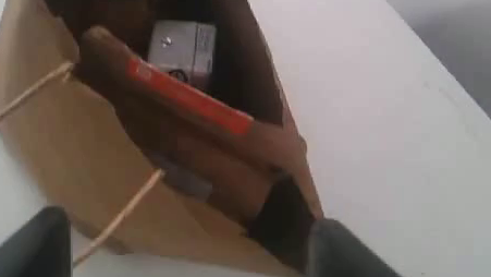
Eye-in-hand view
* **fingertips to the brown orange-labelled pouch along approach axis:** 14.2 centimetres
* **Euclidean distance to the white carton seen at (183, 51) from fingertips:** 23.9 centimetres
